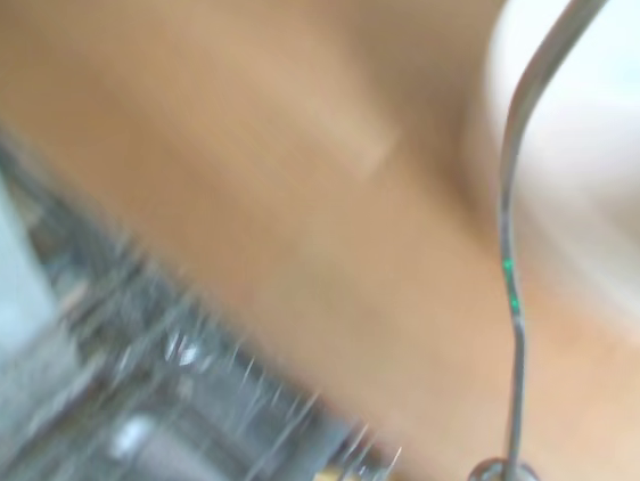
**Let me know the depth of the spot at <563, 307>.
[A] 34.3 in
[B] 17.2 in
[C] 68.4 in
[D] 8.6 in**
B

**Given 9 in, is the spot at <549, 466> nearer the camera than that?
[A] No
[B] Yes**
A

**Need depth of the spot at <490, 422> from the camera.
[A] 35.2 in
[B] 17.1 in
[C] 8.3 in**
B

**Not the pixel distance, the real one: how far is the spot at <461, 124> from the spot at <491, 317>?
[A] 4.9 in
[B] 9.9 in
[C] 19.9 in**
A

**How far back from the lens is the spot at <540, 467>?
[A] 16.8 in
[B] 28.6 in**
A

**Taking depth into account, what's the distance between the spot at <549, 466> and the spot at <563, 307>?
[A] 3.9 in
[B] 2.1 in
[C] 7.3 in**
A

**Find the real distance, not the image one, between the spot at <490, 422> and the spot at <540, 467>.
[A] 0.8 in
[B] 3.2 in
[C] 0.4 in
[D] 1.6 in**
D

